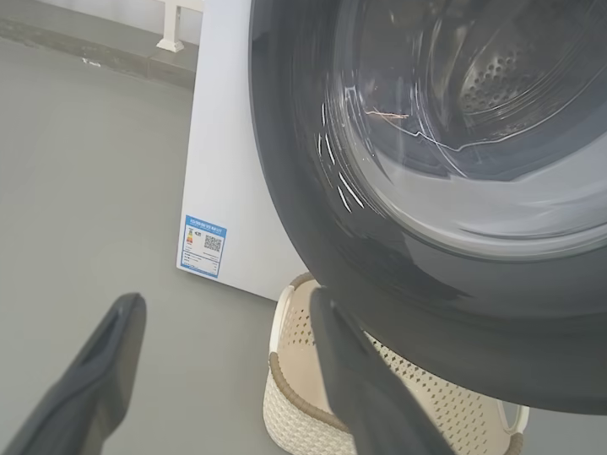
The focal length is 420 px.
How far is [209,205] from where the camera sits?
1.794 ft

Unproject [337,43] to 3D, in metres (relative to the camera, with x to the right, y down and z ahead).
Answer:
(0.033, -0.182, 0.416)

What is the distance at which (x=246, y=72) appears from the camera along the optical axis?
1.438 feet

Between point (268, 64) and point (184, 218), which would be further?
point (184, 218)

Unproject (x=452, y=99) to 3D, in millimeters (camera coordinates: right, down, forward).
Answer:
(153, -133, 452)

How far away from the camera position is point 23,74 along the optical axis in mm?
1033

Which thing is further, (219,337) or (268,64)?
(219,337)

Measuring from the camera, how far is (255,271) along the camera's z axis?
604mm

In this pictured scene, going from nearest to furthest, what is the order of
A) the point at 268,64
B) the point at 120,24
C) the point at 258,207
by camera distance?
the point at 268,64 < the point at 258,207 < the point at 120,24

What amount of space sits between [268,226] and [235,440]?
263 mm

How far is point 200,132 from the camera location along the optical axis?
488mm

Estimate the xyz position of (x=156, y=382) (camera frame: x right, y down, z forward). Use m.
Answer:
(-0.181, 0.194, 0.490)

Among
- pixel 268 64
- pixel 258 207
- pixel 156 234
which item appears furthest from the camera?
pixel 156 234

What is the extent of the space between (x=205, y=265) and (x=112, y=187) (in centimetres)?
30.0

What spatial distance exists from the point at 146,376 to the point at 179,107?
2.716 ft

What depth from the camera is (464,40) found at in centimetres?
43.1

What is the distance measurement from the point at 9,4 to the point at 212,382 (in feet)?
4.716

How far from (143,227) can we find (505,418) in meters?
0.581

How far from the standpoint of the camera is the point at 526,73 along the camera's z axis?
438 mm

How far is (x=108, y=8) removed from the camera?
124.8 centimetres

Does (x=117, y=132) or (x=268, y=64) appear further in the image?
(x=117, y=132)

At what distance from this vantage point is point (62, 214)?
2.180ft

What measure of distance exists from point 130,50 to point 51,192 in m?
0.649
